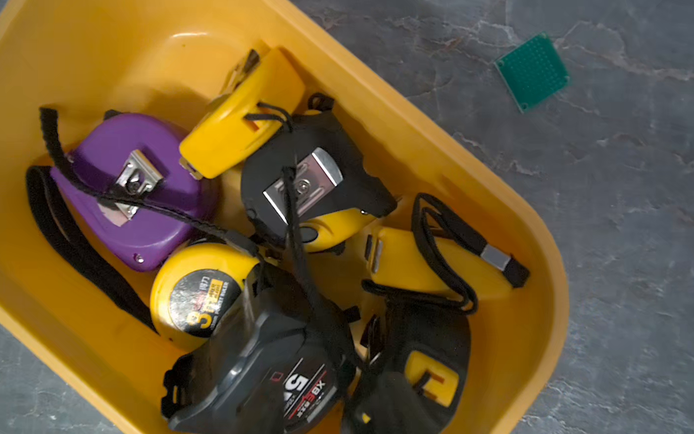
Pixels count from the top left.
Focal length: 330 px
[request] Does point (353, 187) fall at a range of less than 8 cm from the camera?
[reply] Nope.
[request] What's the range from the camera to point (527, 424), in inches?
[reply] 7.8 in.
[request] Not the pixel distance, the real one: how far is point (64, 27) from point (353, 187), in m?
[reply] 0.144 m.
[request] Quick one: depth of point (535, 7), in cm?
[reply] 18.5 cm.
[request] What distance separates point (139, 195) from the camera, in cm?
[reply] 15.9 cm.
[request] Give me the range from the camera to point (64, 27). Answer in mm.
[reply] 140 mm.
